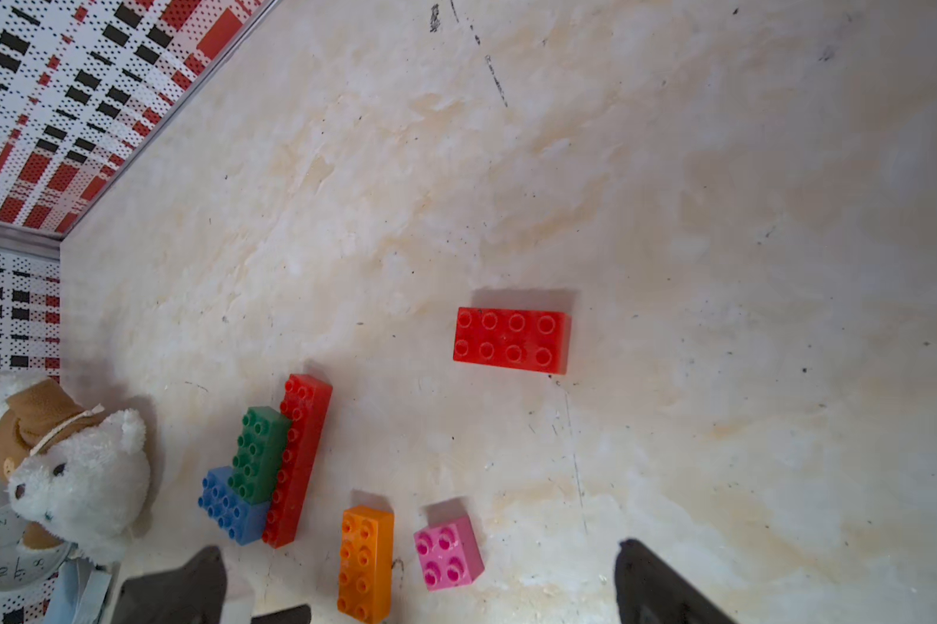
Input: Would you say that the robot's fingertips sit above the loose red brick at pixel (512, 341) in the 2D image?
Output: no
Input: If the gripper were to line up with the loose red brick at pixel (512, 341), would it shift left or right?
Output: right
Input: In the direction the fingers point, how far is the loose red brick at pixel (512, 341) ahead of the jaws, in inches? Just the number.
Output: 5.6
